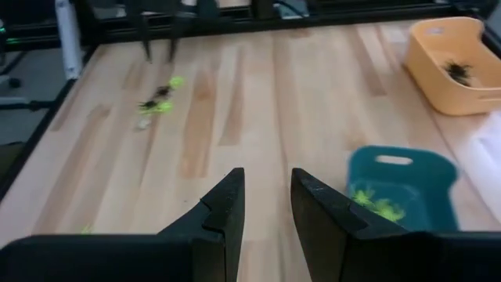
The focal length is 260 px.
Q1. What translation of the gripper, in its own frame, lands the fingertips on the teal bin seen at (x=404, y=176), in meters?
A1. right by 0.162 m; down by 0.082 m; forward by 0.153 m

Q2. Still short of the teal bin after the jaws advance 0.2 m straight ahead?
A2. no

